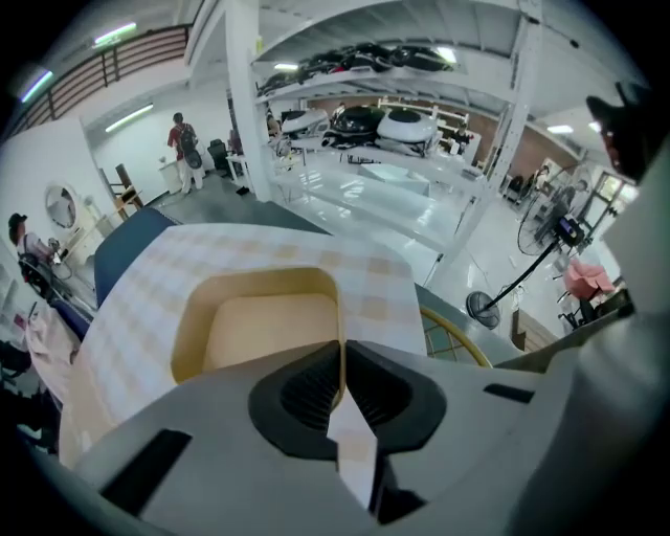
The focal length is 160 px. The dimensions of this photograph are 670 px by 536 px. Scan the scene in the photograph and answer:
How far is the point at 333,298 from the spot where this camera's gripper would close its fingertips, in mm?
62

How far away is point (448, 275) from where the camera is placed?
1.325m

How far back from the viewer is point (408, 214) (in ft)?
3.266

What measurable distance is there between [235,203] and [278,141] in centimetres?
127.4

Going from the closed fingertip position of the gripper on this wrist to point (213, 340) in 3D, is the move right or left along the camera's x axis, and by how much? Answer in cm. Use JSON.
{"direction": "left", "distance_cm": 14.7}

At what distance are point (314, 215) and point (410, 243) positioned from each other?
1029 mm

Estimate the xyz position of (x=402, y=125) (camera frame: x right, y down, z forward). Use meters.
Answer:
(0.318, -0.700, 0.595)

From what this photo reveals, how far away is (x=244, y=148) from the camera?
1.339 meters

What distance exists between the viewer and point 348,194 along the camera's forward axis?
3.904 ft

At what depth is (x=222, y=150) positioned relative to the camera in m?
2.928

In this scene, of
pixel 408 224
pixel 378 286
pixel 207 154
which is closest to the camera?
pixel 378 286

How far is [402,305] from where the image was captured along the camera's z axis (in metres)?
0.181

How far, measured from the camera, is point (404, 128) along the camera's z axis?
1.957 ft

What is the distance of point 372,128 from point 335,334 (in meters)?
1.061

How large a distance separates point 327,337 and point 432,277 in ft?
3.324

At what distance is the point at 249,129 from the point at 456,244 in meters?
2.014

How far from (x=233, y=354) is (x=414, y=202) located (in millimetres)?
1334

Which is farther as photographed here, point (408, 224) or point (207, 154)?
point (207, 154)

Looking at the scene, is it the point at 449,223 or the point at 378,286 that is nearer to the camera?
the point at 378,286

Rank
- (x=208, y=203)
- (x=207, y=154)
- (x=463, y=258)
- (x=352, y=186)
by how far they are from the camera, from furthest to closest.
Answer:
1. (x=207, y=154)
2. (x=208, y=203)
3. (x=463, y=258)
4. (x=352, y=186)

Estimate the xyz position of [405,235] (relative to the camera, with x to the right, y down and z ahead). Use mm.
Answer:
(414, -191, 918)

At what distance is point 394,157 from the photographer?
2.283 ft

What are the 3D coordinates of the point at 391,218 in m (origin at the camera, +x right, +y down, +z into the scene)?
(0.337, -0.305, 0.957)

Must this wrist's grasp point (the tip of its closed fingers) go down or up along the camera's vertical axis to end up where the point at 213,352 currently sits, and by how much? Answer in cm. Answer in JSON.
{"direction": "down", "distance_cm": 4.2}

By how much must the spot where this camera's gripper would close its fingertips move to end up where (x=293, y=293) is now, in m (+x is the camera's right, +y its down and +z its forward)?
(-0.058, -0.022, 0.062)

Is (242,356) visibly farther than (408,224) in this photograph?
No

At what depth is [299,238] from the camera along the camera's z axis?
25.5cm
